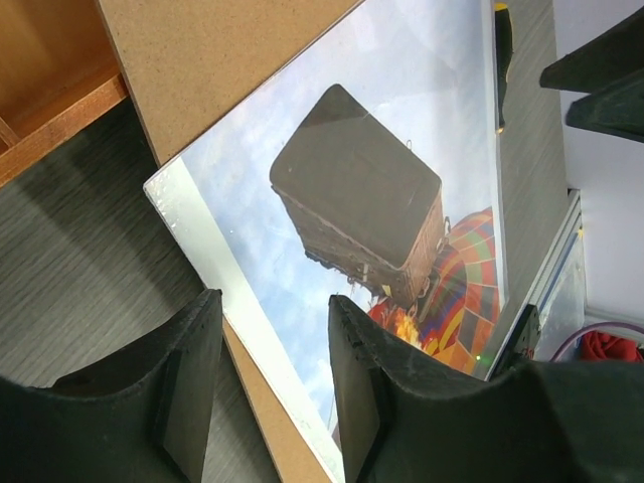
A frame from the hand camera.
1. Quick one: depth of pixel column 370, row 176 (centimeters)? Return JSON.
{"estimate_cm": 23.8}
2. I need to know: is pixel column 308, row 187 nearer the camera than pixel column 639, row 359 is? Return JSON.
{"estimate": true}
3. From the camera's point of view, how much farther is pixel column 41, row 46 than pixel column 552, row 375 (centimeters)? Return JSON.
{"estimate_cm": 9.9}
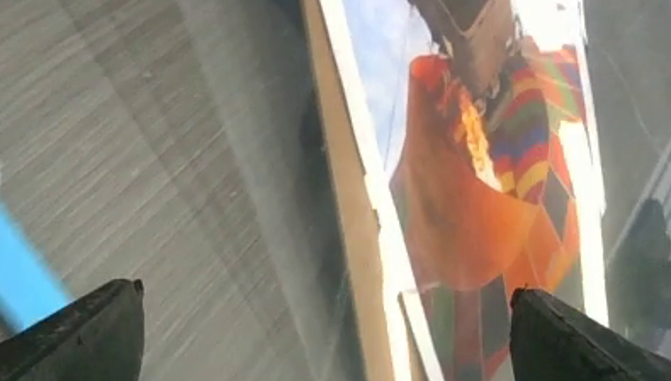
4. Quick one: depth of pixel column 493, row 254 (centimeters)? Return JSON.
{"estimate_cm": 50.0}
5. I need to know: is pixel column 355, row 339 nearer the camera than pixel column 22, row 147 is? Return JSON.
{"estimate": false}
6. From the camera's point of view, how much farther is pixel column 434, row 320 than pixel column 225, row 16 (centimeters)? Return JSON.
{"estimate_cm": 10.2}
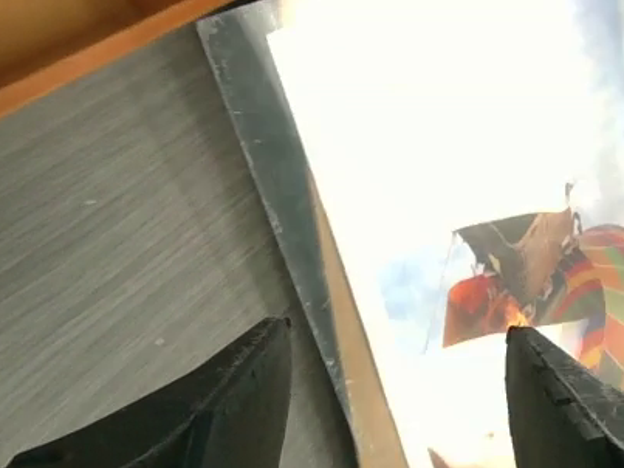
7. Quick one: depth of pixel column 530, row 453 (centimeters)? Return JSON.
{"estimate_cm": 11.0}
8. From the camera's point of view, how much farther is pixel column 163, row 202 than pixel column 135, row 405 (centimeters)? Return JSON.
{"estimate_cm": 19.3}
